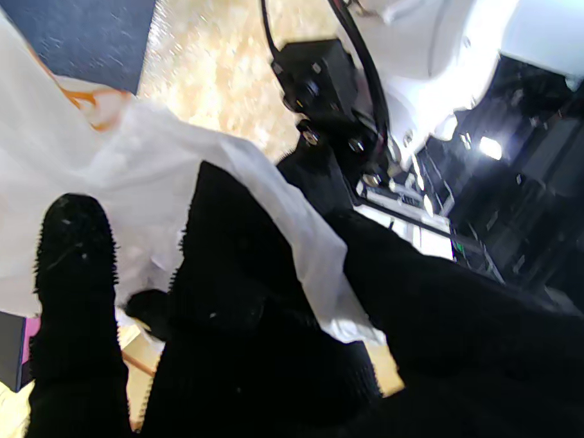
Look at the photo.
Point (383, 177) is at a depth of 23.1 centimeters.
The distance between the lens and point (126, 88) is 27.8 centimeters.
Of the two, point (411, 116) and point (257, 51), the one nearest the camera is point (411, 116).
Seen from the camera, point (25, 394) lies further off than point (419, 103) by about 15.5 centimeters.
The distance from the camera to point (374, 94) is 19.7 centimeters.
